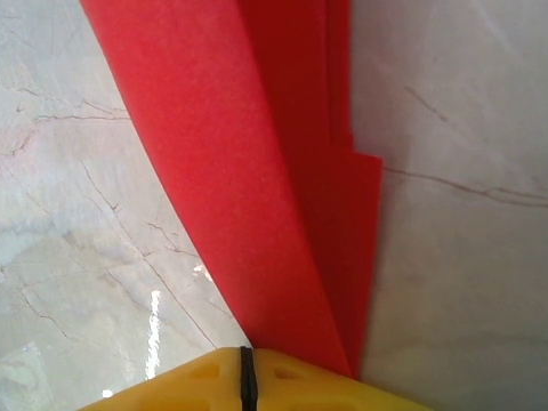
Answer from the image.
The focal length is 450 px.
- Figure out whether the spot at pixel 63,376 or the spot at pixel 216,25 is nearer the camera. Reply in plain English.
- Should be the spot at pixel 216,25.
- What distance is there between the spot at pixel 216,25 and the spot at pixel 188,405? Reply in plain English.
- Straight line: 5.7 centimetres.
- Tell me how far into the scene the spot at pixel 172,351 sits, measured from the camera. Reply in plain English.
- Approximately 11.4 centimetres.
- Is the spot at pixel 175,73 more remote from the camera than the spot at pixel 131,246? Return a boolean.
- false
